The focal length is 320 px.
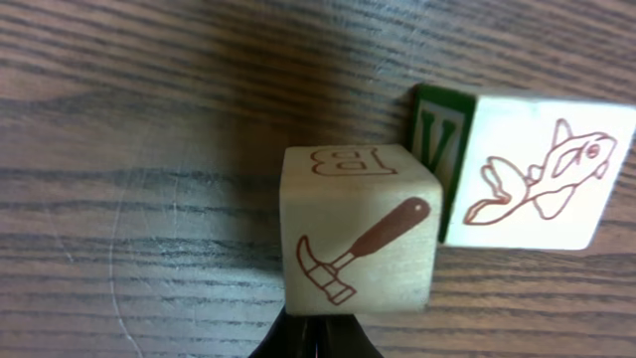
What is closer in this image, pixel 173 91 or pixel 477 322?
pixel 173 91

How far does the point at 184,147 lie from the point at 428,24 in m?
0.069

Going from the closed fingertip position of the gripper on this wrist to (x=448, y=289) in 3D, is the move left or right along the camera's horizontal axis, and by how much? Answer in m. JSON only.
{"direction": "right", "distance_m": 0.044}

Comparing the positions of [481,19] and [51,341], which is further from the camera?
[51,341]

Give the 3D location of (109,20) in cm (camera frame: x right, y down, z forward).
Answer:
(-4.7, -3.6, 7.4)

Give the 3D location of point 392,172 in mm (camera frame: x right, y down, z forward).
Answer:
(15, -1, 64)

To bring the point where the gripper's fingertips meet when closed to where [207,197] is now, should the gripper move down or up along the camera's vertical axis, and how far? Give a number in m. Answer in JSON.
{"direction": "up", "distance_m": 0.029}

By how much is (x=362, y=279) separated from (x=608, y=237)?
92 millimetres

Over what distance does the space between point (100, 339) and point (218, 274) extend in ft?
0.155

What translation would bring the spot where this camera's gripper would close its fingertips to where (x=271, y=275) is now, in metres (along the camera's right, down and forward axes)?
(-0.013, -0.005, 0.005)

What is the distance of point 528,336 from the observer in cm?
11.4

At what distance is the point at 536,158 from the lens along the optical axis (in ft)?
0.187

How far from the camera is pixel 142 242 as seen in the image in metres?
0.093

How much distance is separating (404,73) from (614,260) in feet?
0.312

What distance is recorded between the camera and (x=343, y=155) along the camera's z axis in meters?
0.076

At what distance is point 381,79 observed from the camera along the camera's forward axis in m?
0.081

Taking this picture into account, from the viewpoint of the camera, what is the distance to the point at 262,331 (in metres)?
0.107

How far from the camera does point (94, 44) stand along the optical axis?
7.5 centimetres

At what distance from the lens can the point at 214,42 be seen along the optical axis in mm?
76

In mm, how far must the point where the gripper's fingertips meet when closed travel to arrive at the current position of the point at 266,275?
16

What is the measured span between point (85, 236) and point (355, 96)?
0.280ft

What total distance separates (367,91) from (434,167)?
0.090 ft

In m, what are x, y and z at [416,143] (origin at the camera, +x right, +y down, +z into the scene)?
(0.025, -0.008, 0.079)

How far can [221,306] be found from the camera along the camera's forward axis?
10.3cm

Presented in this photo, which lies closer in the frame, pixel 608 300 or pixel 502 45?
pixel 502 45
